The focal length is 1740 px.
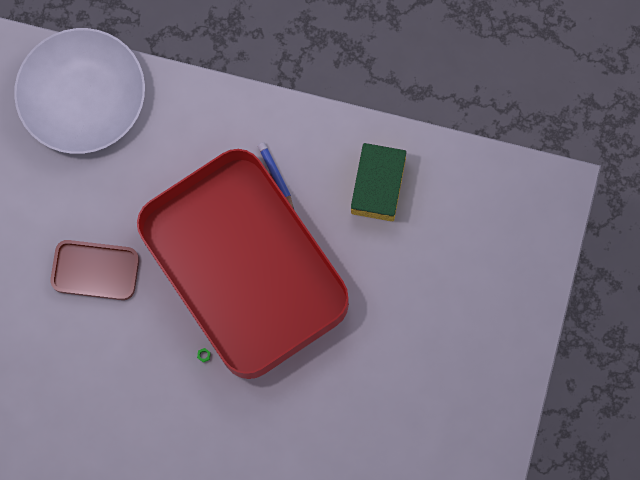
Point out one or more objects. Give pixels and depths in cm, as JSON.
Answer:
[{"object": "bin", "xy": [243, 263], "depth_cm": 229.7}, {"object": "tray", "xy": [94, 270], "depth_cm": 230.0}]

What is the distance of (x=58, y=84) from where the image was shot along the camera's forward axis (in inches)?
92.74

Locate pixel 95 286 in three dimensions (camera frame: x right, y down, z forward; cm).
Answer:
(-29.6, 6.1, 229.6)

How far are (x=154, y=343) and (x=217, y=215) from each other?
189 millimetres

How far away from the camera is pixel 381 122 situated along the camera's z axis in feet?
7.665

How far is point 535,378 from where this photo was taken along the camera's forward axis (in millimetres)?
2257

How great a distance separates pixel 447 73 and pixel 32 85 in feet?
3.620

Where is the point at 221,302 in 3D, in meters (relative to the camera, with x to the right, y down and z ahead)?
(-0.129, 0.082, 2.286)

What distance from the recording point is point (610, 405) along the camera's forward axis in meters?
3.107

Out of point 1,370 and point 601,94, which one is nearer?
point 1,370

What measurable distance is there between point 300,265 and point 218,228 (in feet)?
0.394

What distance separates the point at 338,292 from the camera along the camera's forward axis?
7.497 ft

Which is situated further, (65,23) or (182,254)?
(65,23)

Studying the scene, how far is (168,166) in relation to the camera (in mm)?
2331

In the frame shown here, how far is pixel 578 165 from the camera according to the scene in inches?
91.20

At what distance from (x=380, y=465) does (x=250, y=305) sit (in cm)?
26.9

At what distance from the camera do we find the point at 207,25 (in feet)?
10.760
